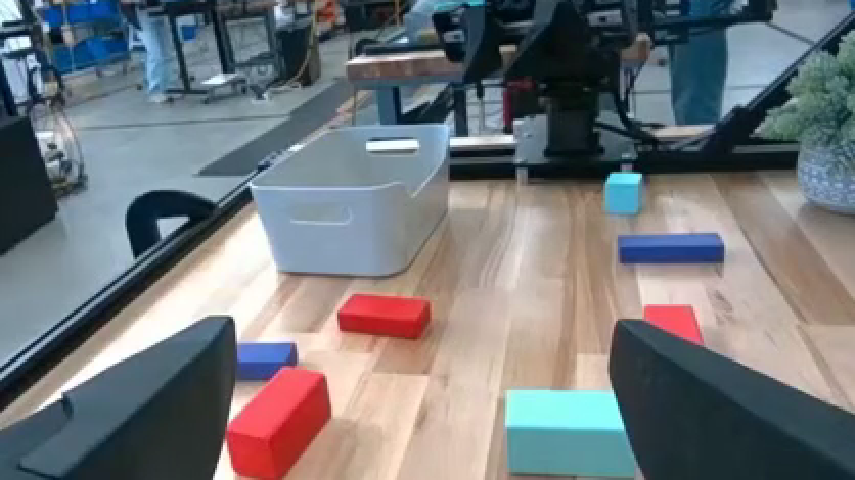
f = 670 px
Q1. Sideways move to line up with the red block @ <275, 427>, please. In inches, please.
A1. Close to 2.5 inches left.

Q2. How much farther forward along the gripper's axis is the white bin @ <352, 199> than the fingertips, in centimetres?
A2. 40.7 centimetres more.

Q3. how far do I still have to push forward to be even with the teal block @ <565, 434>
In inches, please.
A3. 6.7 inches in the pointing direction.

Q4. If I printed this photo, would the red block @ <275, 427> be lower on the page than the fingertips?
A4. Yes.

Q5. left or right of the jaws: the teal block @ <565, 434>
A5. Pretty sure it's right.

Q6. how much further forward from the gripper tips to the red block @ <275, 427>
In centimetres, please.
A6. Around 19.2 centimetres forward.

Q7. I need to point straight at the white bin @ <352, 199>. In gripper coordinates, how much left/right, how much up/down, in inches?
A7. Go 1.2 inches left and 3.8 inches down.

